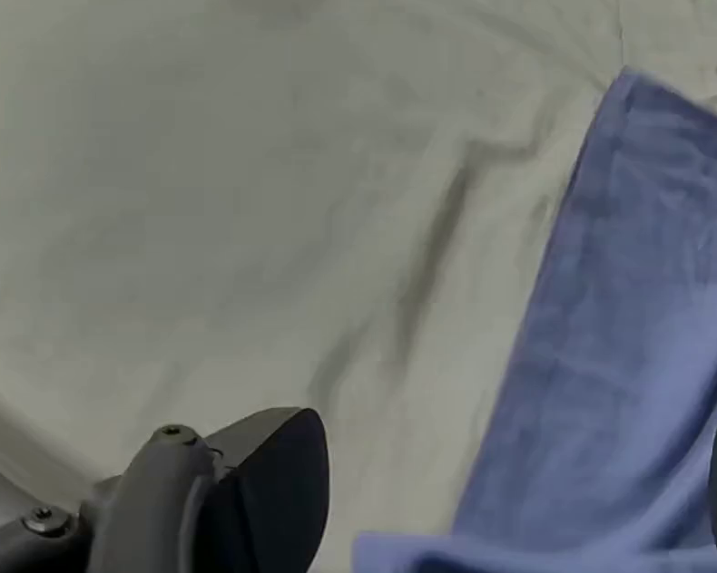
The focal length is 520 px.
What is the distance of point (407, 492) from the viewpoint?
0.20 meters

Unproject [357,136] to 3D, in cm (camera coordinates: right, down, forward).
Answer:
(-0.3, -9.5, 32.4)

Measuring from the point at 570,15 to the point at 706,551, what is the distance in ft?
1.70

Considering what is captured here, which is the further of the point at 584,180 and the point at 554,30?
the point at 554,30

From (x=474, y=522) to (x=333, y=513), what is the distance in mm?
54

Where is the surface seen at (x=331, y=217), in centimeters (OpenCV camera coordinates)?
(-1.5, -3.7, 28.2)

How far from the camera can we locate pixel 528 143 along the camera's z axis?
328mm

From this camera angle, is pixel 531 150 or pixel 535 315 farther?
pixel 531 150

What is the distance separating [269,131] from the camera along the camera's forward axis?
0.32 metres

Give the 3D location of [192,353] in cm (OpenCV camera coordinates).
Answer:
(-7.6, 3.1, 23.3)

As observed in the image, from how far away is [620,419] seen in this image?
8.28 inches

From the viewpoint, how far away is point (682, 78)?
1.342 ft

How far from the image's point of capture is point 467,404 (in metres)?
0.22

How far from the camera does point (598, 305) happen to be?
250mm

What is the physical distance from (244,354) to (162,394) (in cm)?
4.2

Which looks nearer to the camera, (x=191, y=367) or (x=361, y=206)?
(x=191, y=367)

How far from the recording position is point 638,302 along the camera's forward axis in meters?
0.25

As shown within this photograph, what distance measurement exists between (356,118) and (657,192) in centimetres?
21.1

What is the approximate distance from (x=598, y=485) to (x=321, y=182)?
0.706 feet

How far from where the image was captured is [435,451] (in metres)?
0.21

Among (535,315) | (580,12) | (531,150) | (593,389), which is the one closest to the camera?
(593,389)

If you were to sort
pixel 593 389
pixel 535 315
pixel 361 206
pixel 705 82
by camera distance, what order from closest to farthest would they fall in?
pixel 593 389 → pixel 535 315 → pixel 361 206 → pixel 705 82

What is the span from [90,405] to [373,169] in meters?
0.20
